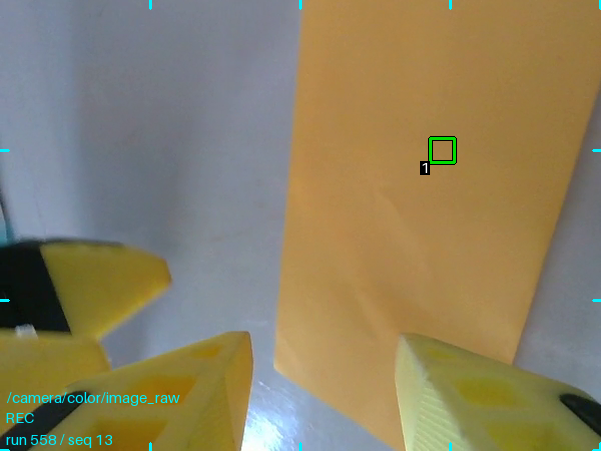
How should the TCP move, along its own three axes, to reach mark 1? Right by 0.040 metres, then up by 0.031 metres, then forward by 0.059 metres
